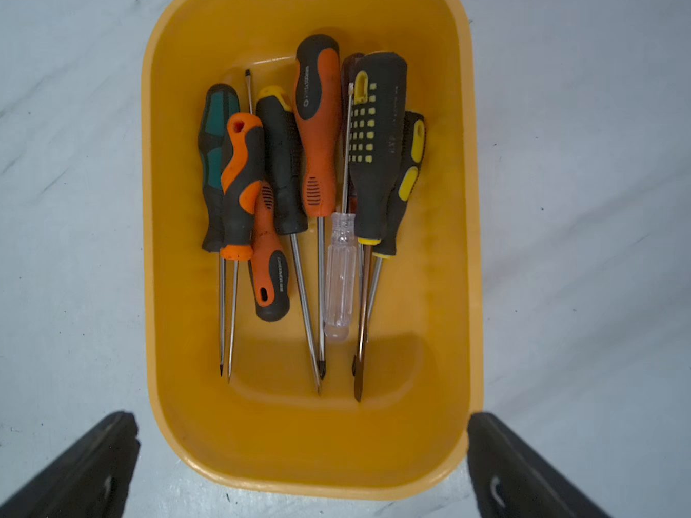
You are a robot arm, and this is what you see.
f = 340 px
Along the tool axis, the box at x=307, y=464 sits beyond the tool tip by 5 cm.
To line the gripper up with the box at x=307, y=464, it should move 0 cm right and 9 cm down.
